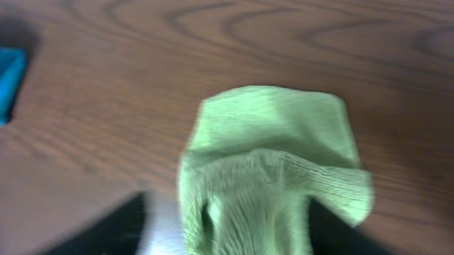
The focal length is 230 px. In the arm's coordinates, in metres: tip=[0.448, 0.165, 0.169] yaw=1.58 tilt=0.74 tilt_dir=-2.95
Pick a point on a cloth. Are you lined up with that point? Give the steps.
Cloth: pixel (11, 84)
Spot straight below the gripper: (250, 201)
Offset right in the image ≈ -0.348 m
Offset up in the image ≈ 0.163 m
Image right, in the arm's axes = (cos(yaw), sin(yaw)) = (cos(1.58), sin(1.58)) = (-0.009, 1.000)
Image up, in the arm's axes = (-sin(yaw), cos(yaw)) = (-1.000, -0.009)
Move = offset right × image right + offset up × image up = -0.348 × (-0.009, 1.000) + 0.163 × (-1.000, -0.009) = (-0.160, -0.349) m
Target = tip + move = (0.448, 0.165) + (-0.160, -0.349) = (0.288, -0.184) m
Distance to move = √((-0.160)² + (-0.349)²) = 0.384 m
Lined up (within 0.02 m)? 0.384 ≥ 0.02, so no
